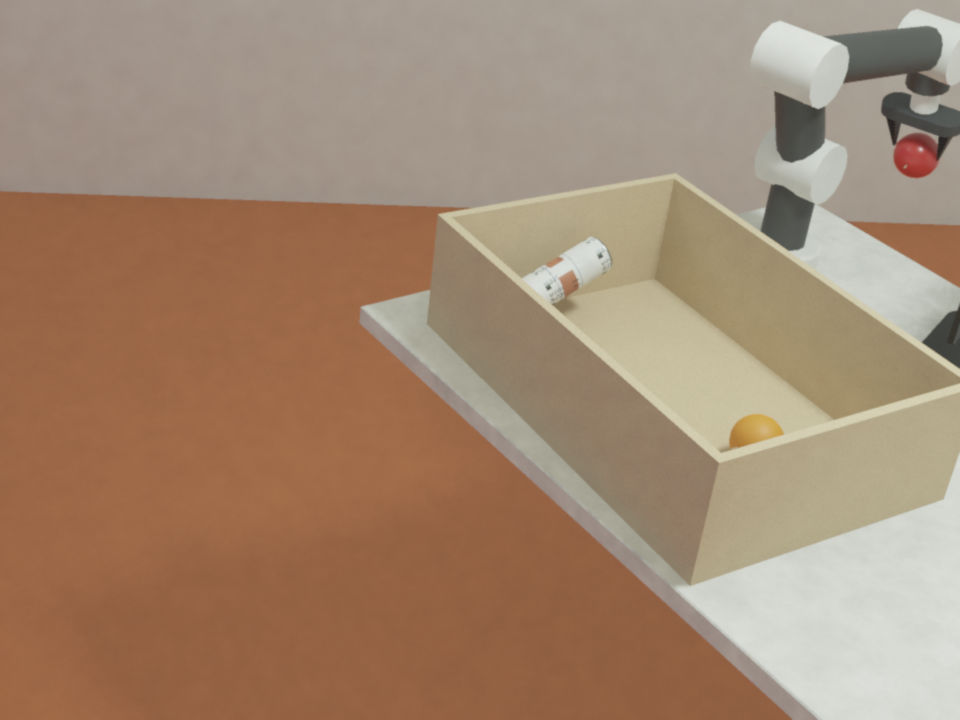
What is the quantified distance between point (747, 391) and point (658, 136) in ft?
8.331

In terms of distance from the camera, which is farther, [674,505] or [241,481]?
[241,481]

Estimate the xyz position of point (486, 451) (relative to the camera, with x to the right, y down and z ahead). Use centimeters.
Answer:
(1.5, 21.0, 345.1)

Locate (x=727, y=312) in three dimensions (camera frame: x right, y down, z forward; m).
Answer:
(0.351, -0.067, 2.134)

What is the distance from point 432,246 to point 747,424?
2503 mm

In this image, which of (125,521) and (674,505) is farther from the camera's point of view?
(125,521)

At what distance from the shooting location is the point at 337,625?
290.9cm

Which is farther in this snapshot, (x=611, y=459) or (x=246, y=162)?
(x=246, y=162)

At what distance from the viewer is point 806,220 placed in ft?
7.554

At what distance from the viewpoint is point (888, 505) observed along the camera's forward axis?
1.803 meters

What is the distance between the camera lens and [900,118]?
2528 millimetres

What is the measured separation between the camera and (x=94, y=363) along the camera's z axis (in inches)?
141.07

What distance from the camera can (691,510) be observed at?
64.58 inches

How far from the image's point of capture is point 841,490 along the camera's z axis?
173.2 cm

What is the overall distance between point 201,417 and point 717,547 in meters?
1.999

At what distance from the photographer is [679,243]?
2.197 metres

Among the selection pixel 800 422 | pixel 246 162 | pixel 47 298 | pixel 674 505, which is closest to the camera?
pixel 674 505

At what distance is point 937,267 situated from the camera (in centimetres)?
449.9

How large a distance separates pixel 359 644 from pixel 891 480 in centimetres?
136.6

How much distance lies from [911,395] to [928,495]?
0.124 meters

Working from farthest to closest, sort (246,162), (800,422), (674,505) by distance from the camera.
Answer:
(246,162), (800,422), (674,505)

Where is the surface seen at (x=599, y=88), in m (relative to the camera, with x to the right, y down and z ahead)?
(0.345, -0.784, 4.349)

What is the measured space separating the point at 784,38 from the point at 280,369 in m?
1.844
